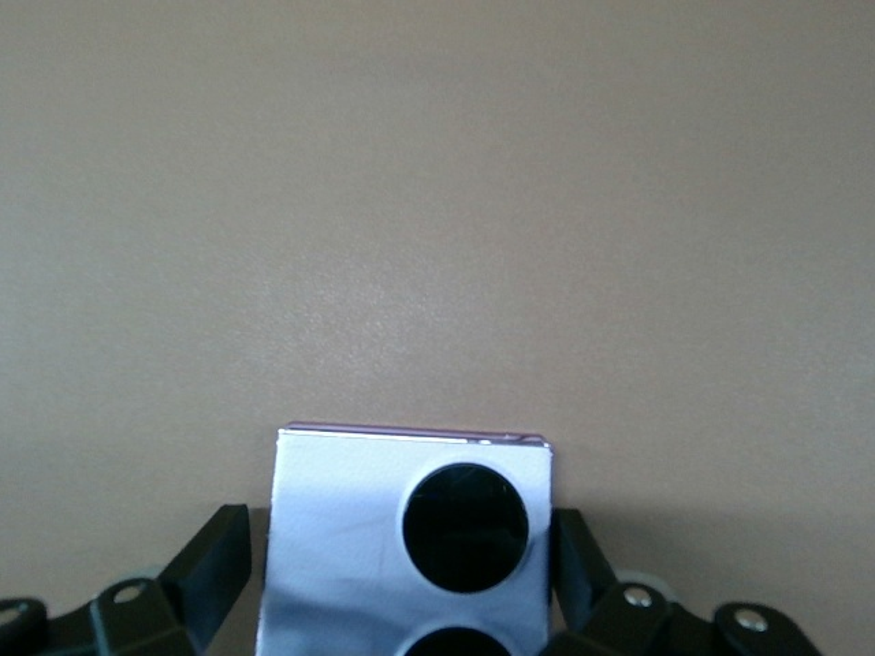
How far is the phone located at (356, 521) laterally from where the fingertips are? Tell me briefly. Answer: Best guess: 1.2cm to the left.
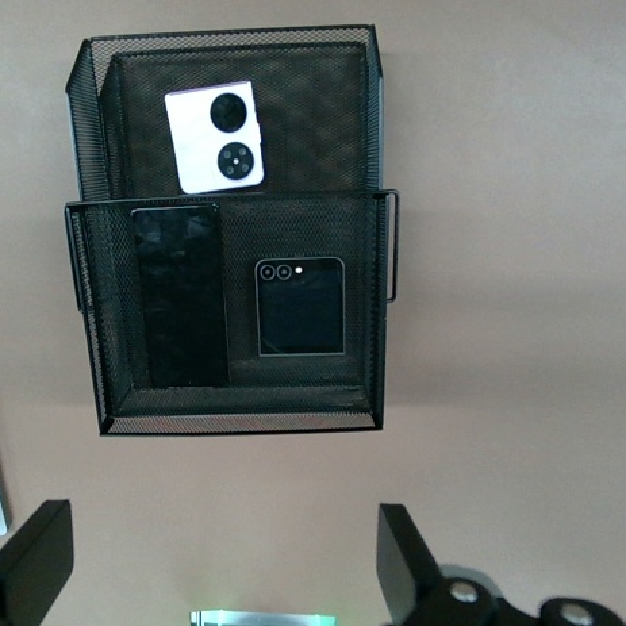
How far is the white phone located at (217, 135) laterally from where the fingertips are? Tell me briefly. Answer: Best guess: 2.9cm to the left.
